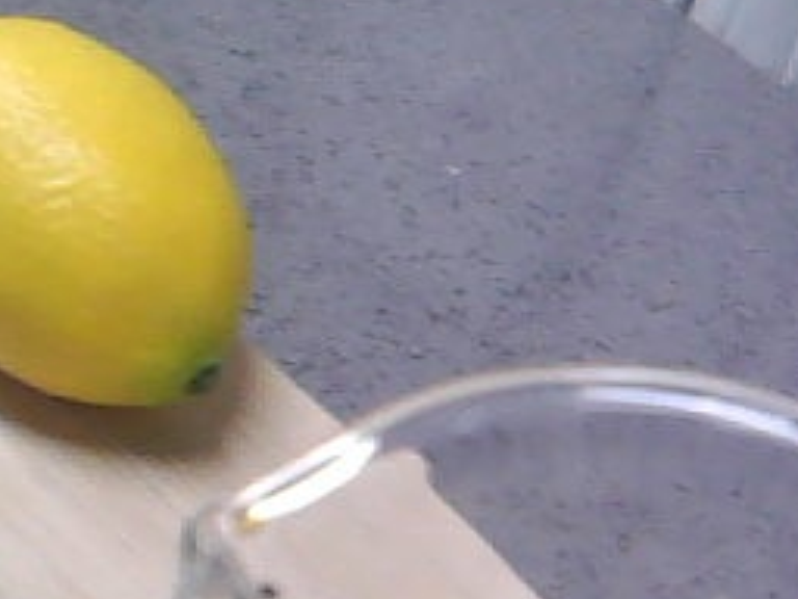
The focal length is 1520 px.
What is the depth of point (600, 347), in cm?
43.4
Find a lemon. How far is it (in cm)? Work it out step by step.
Position in the image: (73, 248)
Endpoints: (23, 19), (105, 403)
Apparent span = sqrt((105 - 23)^2 + (403 - 19)^2) = 393 px
Real span: about 7.6 cm
Distance = focal length * real span / apparent span = 1520 * 7.6 / 393 = 29.4 cm
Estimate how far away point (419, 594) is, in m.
0.11
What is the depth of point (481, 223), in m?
0.46
